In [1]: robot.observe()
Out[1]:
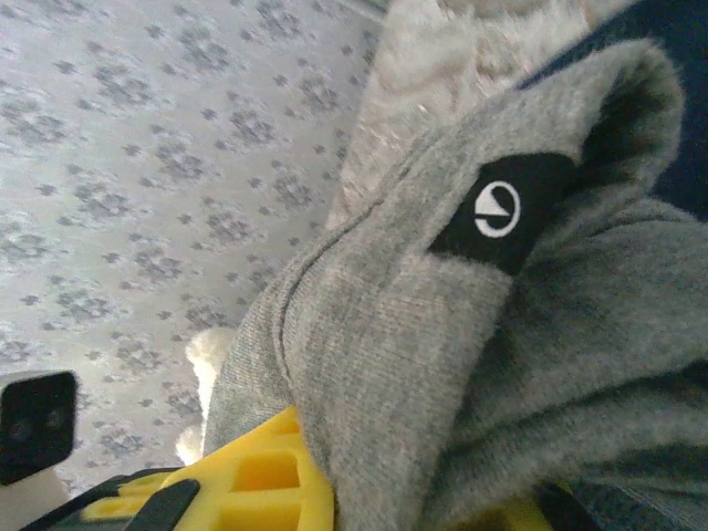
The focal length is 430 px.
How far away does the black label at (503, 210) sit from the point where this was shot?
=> 6.0 cm
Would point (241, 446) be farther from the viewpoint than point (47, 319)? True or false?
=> False
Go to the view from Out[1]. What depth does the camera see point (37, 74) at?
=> 37.9 cm
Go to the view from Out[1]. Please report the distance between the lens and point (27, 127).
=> 38.7 cm
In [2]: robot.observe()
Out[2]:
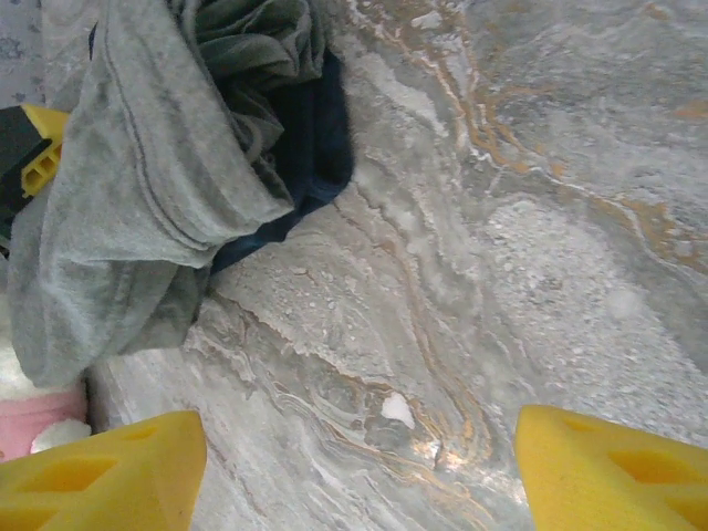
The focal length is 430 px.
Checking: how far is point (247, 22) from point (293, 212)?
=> 10.4 cm
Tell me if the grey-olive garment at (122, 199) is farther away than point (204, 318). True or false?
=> False
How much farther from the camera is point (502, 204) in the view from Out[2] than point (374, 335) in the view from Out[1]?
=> 13.2 cm
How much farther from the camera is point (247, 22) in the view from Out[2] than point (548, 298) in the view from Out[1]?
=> 15.4 cm
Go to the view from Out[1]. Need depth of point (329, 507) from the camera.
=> 6.0 cm
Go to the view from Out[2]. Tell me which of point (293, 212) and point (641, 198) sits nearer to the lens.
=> Point (641, 198)
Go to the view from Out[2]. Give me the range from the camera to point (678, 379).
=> 16.1 cm
